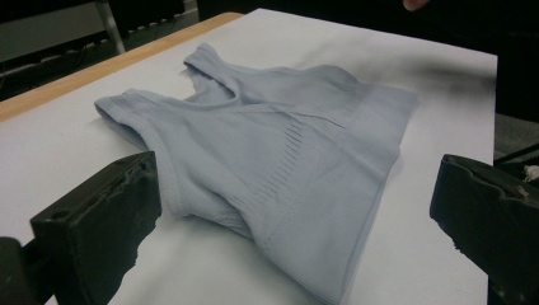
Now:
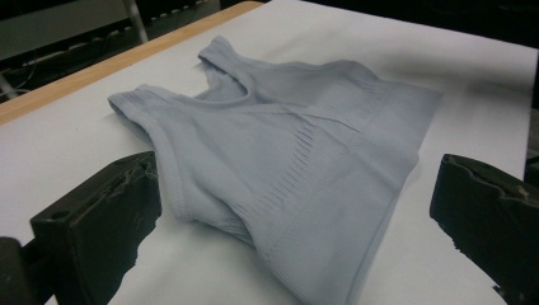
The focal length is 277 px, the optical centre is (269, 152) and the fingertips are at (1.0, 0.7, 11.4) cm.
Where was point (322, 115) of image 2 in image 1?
[309, 113]
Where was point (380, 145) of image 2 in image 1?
[365, 140]
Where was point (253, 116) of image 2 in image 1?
[243, 115]
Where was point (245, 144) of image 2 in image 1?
[237, 141]
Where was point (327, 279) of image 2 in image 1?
[324, 263]
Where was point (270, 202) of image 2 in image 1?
[264, 194]
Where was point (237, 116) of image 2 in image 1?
[227, 115]
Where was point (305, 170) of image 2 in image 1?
[296, 164]
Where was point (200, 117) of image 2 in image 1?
[191, 117]
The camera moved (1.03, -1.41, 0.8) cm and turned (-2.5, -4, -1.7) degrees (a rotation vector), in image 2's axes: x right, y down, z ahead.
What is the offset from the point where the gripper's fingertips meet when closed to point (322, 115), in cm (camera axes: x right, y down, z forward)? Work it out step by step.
Same point in image 1: (309, 113)
Lens distortion: small
Corrected for the turn = (309, 113) rotated by (2.5, 4, 1.7) degrees = (331, 102)
Parallax in y = 102 - 115 = -13 px
Pixels from centre = 102 - 152 = -50 px
Depth = (focal length · move down - pixels from centre · move ahead) / parallax = (277 · (-1.41) - (-50) · 0.8) / (-13) = (-390.57 - (-40)) / (-13) = -350.57 / (-13) = 27.0 cm
Right of the camera = (x - centre x) · depth / focal length = (322 - 269) · 27.0 / 277 = 5.2 cm
Down from the camera = (y - centre y) · depth / focal length = (115 - 152) · 27.0 / 277 = -3.6 cm
Offset = (right, down, depth) - fingertips = (5.2, -3.6, 27.0) - (1.0, 0.7, 11.4) = (4.2, -4.3, 15.6) cm
Between the fingers? no
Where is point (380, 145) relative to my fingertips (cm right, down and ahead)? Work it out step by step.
Same point in image 1: (365, 140)
Lens distortion: small
Corrected for the turn = (365, 140) rotated by (2.5, 4, 1.7) degrees = (388, 131)
Parallax in y = 131 - 145 = -14 px
Pixels from centre = 131 - 152 = -21 px
Depth = (focal length · move down - pixels from centre · move ahead) / parallax = (277 · (-1.41) - (-21) · 0.8) / (-14) = (-390.57 - (-16.8)) / (-14) = -373.77 / (-14) = 26.7 cm
Right of the camera = (x - centre x) · depth / focal length = (380 - 269) · 26.7 / 277 = 10.7 cm
Down from the camera = (y - centre y) · depth / focal length = (145 - 152) · 26.7 / 277 = -0.7 cm
Offset = (right, down, depth) - fingertips = (10.7, -0.7, 26.7) - (1.0, 0.7, 11.4) = (9.7, -1.4, 15.3) cm
Between the fingers? no
